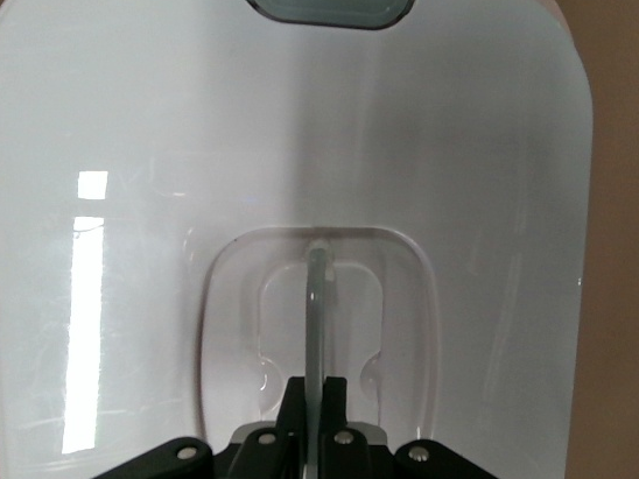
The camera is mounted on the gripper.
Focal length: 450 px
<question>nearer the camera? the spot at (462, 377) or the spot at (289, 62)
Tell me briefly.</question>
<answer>Should be the spot at (289, 62).</answer>
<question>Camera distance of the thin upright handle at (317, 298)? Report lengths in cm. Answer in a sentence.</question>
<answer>Its depth is about 17.3 cm.</answer>
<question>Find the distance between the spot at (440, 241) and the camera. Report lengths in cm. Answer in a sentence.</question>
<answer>I'd estimate 20.0 cm.</answer>
